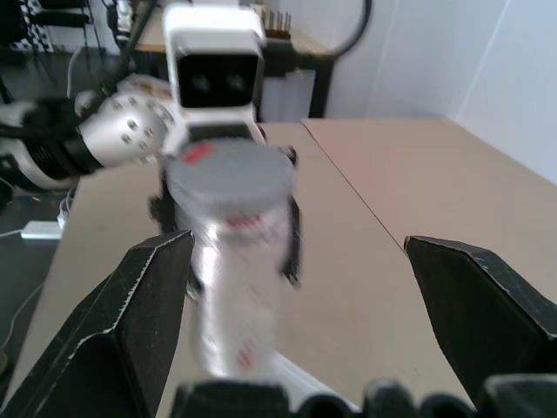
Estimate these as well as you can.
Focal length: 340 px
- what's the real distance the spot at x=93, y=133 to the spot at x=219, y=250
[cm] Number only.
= 17
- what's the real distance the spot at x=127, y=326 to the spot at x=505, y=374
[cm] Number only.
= 7
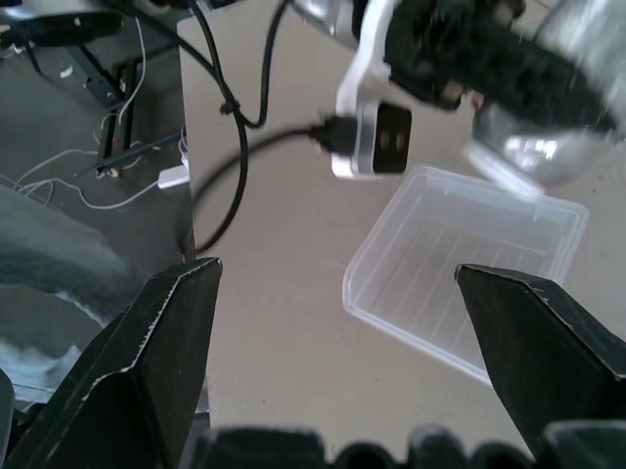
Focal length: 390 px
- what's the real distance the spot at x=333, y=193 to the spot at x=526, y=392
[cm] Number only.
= 25
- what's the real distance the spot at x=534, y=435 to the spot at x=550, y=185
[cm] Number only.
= 13
